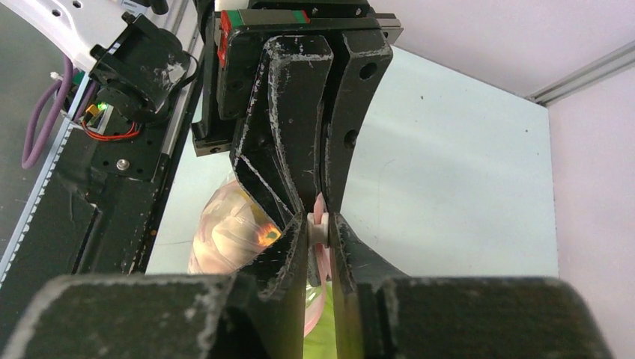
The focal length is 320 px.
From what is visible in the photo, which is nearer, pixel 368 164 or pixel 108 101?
pixel 108 101

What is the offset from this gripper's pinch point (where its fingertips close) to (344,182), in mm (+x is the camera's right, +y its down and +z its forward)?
(12, -16, 7)

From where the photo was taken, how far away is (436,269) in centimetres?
52.8

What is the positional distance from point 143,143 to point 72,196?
0.102 meters

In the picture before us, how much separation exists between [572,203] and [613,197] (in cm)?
6.8

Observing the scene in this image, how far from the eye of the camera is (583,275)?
583mm

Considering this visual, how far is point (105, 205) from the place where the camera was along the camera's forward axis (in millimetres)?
395

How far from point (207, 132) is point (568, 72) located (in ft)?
2.606

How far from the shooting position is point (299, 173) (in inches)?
5.59

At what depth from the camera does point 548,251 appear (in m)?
0.618

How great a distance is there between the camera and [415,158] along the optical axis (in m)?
0.569

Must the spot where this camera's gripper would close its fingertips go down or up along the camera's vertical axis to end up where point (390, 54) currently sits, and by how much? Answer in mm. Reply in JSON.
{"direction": "up", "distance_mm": 66}

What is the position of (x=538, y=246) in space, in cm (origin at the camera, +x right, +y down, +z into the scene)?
(42.0, 12.6, 61.3)

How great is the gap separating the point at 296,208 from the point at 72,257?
1.175 feet

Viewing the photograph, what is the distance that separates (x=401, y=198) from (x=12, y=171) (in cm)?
52.5

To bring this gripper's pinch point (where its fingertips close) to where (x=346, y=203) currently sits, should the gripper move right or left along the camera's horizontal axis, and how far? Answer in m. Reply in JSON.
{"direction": "right", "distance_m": 0.041}

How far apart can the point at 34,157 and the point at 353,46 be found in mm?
430

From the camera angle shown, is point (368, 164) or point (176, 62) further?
point (368, 164)

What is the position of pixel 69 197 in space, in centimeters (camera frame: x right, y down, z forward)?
(-30.2, 2.0, 38.3)

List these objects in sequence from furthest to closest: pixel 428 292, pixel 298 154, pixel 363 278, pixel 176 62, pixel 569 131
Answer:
pixel 569 131
pixel 176 62
pixel 298 154
pixel 363 278
pixel 428 292

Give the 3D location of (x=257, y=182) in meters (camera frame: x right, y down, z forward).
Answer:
(-0.035, 0.001, 0.181)

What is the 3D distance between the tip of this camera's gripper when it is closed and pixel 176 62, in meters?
0.288

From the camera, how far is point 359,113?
14.0cm

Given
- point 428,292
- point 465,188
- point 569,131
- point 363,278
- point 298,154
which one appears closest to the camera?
point 428,292

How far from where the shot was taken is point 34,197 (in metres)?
0.374

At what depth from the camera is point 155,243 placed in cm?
40.7
